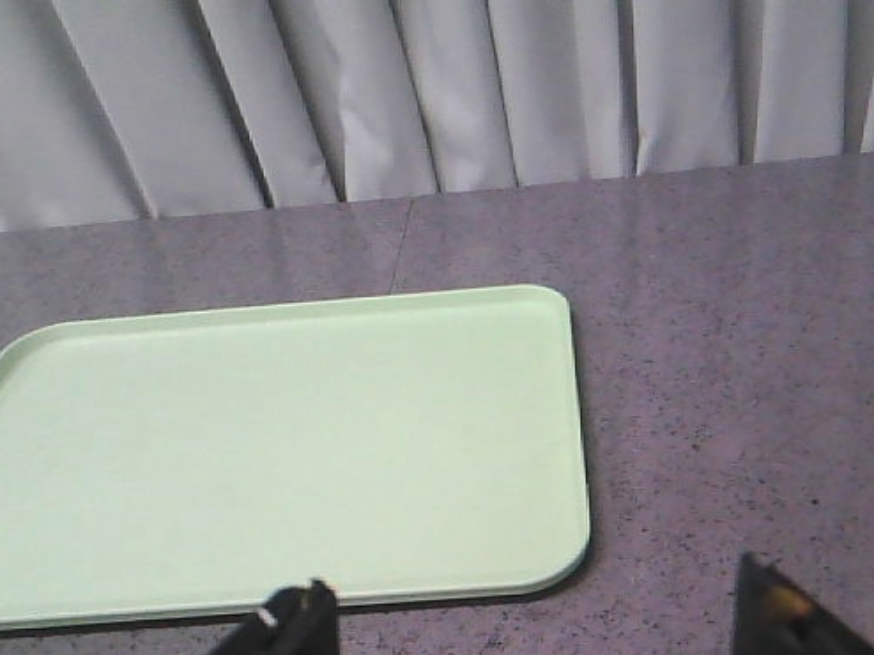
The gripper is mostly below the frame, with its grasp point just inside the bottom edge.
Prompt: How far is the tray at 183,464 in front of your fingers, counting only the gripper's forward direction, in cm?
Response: 33.6 centimetres

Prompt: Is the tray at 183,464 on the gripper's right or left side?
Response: Left

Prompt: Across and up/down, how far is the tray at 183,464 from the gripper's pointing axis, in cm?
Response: Left 18.5 centimetres, down 12.7 centimetres

